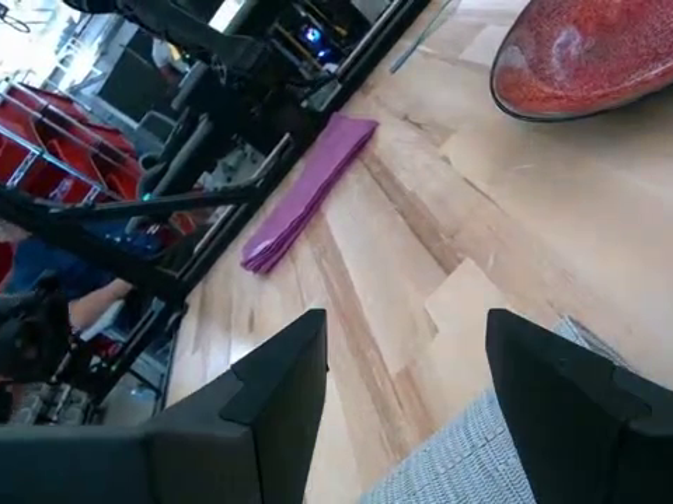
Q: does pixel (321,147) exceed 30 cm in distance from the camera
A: Yes
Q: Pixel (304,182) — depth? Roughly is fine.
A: Its depth is about 64 cm.
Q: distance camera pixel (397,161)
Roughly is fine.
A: It's about 46 cm away.
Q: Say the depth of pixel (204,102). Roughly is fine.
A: It's 106 cm away.
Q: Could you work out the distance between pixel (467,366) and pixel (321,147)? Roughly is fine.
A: That's roughly 48 cm.
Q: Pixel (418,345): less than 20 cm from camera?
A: No
